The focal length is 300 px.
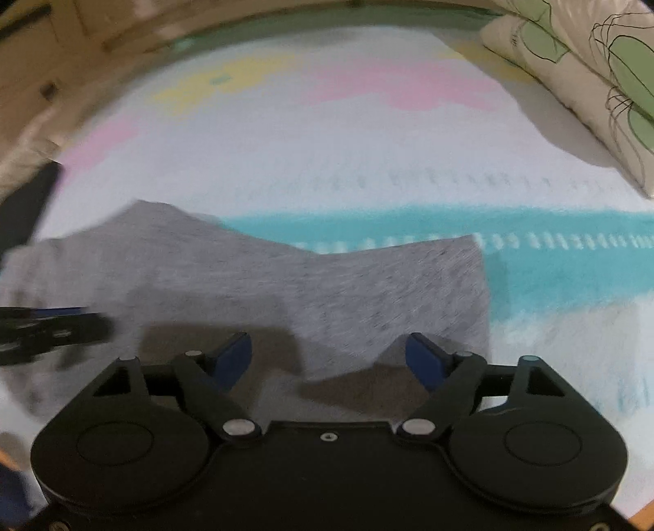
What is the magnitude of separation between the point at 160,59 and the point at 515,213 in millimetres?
1282

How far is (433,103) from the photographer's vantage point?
0.372 m

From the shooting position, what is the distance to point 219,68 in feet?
1.887

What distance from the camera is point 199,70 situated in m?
0.598

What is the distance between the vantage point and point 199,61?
0.663m

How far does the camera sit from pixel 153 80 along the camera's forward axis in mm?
652

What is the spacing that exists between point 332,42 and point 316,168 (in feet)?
1.718

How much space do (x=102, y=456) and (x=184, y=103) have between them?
62.6cm

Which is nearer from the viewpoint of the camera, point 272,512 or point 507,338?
point 272,512

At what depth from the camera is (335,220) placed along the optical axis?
26.8 cm

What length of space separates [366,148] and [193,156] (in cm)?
22.7

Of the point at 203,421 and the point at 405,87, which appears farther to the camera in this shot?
the point at 405,87

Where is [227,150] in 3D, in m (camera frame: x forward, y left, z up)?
(0.353, 0.134, 0.164)

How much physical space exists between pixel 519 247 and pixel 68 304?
1.334 feet

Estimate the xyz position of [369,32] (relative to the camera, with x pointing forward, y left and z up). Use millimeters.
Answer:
(621, -101, 655)

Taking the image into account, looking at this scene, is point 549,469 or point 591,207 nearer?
point 549,469

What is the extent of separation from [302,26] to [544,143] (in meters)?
0.809

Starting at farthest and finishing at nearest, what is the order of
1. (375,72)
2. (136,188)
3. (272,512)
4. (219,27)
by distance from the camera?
(219,27)
(375,72)
(136,188)
(272,512)

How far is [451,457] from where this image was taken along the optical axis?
0.049 m

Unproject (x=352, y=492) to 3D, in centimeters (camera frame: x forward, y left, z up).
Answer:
(4.2, -0.3, -3.6)

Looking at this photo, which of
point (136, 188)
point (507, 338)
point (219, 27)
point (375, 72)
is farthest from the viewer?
point (219, 27)

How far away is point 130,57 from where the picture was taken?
31.46 inches

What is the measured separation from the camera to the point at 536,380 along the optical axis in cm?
7.8
